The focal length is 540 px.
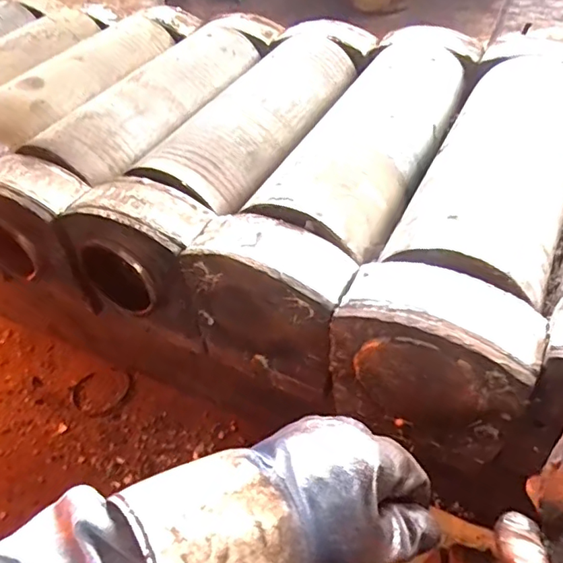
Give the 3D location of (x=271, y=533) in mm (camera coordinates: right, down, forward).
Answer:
(-5, 129, 276)

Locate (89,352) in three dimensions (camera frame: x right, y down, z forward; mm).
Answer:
(-357, 132, 1000)

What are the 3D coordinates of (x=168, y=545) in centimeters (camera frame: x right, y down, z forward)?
(-5.4, 12.6, 25.6)

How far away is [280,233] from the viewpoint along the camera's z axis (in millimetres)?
499

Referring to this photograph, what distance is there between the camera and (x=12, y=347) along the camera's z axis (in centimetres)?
102.1

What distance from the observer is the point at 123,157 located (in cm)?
65.6

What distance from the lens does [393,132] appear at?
62.2 centimetres

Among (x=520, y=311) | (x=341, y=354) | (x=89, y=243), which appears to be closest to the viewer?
(x=520, y=311)

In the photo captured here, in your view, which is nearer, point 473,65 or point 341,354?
point 341,354

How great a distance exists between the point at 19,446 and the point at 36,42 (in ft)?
2.22

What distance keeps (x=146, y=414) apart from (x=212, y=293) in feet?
1.62

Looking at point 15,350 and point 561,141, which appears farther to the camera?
point 15,350

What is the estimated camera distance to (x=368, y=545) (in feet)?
1.02

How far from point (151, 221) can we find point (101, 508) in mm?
302

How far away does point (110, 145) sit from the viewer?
647 mm

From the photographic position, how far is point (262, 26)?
89.7 centimetres

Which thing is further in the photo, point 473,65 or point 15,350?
point 15,350

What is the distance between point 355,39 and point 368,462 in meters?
0.70

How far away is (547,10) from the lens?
2.12 metres

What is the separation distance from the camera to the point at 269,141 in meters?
0.65

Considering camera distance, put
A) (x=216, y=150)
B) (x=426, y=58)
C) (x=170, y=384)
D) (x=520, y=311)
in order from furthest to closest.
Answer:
(x=170, y=384) → (x=426, y=58) → (x=216, y=150) → (x=520, y=311)

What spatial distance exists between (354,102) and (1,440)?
0.78 metres

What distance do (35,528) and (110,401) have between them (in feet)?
2.23
